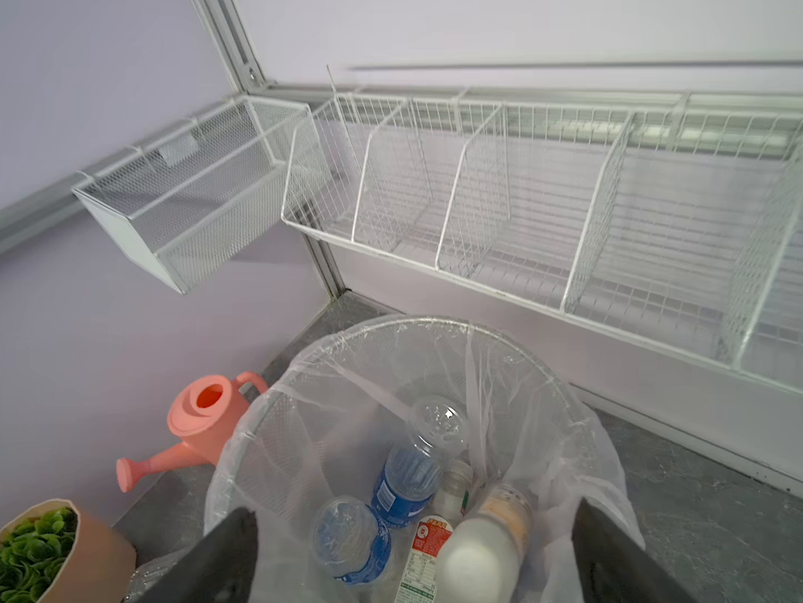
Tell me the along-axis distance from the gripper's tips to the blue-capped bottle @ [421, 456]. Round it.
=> approx. 25 cm
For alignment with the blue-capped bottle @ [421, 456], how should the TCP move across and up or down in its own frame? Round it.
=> right: 1 cm, down: 23 cm
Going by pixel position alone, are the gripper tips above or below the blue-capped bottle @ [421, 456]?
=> below
